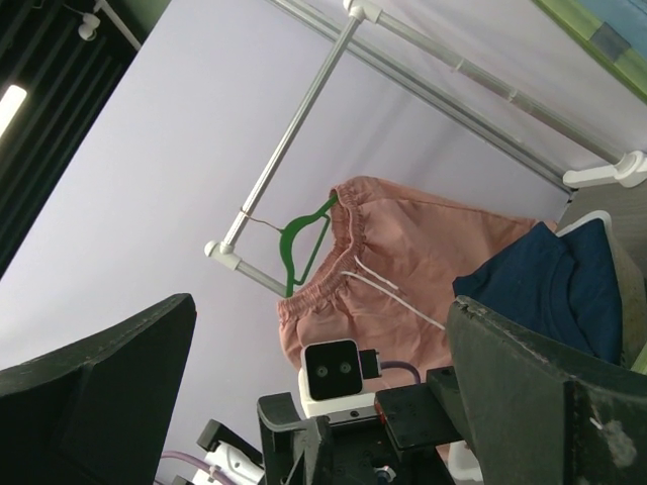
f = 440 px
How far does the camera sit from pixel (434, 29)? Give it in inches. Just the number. 29.4
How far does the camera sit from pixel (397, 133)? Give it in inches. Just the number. 37.0
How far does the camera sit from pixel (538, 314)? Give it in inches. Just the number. 21.0
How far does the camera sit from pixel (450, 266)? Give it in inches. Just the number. 32.0
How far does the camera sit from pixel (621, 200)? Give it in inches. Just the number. 28.8
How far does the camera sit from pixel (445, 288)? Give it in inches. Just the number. 31.4
